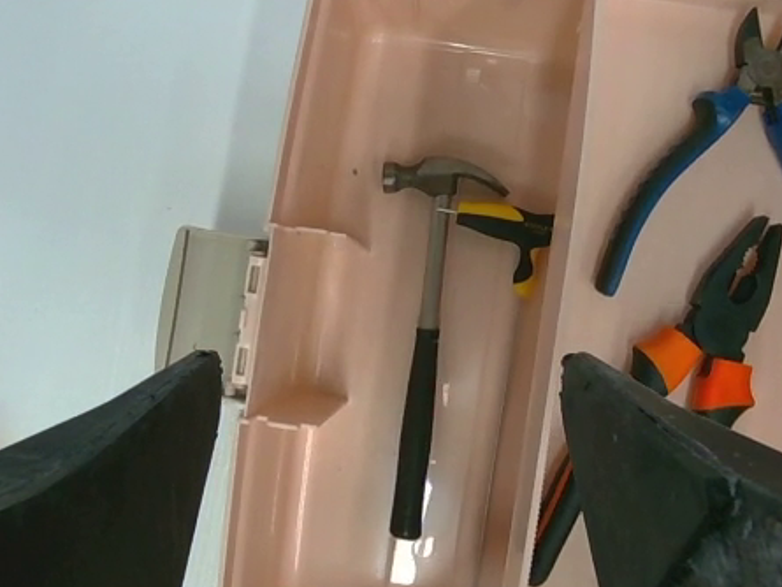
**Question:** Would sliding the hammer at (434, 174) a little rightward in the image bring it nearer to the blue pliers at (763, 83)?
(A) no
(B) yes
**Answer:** B

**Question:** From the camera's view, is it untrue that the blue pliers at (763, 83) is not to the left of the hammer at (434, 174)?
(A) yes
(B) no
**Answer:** B

